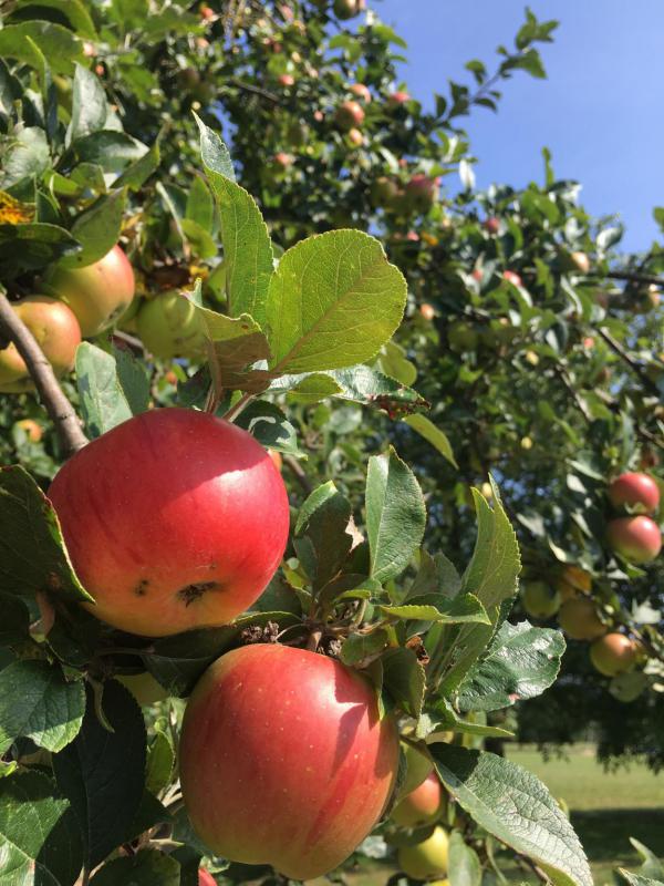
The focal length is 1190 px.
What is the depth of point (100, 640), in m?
0.378
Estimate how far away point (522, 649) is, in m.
0.421
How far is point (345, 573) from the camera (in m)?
0.420
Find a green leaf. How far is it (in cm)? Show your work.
Pixel: (486, 588)
Endpoints: (448, 694), (497, 488)
Size in pixels = sqrt((497 - 448)^2 + (694 - 488)^2) = 212 px
True size ≈ 6.8 cm
Depth = focal length * true size / size in pixels = 1190 * 6.8 / 212 = 38.2 cm
